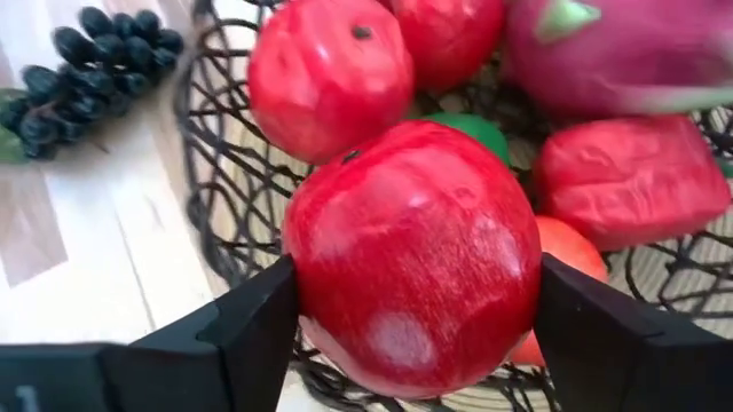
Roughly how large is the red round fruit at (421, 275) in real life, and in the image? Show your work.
True size ≈ 6.8 cm
Edges: (354, 151), (478, 380)
Size in the image = sqrt((478 - 354)^2 + (380 - 151)^2) = 260 px
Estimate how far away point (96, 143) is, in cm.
28.7
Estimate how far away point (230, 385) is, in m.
0.065
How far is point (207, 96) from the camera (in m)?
0.289
